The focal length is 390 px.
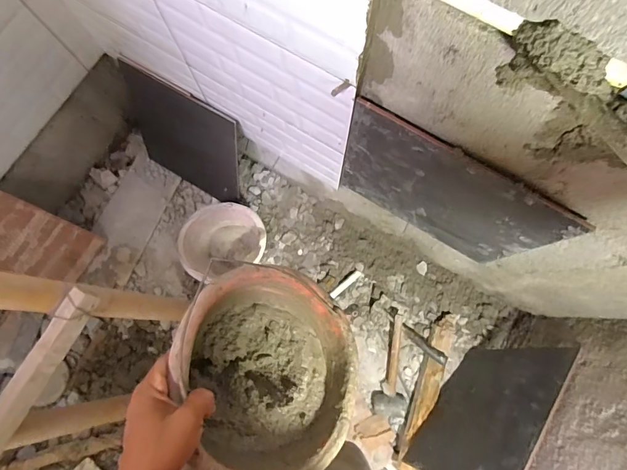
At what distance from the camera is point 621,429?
27.52 inches

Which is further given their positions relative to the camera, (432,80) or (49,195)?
(49,195)

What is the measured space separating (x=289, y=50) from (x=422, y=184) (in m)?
0.343

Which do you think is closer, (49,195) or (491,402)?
(491,402)

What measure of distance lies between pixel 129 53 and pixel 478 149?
93.2 cm

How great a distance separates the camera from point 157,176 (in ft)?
4.566

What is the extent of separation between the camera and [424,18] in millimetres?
426

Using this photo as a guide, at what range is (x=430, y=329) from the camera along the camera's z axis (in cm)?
129.1

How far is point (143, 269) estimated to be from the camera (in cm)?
134.5

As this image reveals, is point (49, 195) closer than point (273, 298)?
No

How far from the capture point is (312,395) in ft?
1.776

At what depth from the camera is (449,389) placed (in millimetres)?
1200

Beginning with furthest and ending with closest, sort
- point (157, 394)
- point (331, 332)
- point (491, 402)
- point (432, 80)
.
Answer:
1. point (491, 402)
2. point (331, 332)
3. point (432, 80)
4. point (157, 394)

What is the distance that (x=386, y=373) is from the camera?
1.253 m

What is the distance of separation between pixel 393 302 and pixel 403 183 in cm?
62.7

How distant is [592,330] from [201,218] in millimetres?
1084

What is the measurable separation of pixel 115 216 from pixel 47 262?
248 mm

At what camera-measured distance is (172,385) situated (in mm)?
400

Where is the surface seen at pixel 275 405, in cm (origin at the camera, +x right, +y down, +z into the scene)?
(-5.1, 22.9, 52.6)

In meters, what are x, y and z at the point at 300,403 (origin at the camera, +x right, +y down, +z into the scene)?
(-0.017, 0.229, 0.534)

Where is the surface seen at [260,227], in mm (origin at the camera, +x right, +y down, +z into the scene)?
(-160, -21, 1180)

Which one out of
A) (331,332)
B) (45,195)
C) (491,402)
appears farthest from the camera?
(45,195)

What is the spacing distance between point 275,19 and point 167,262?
102.3 cm
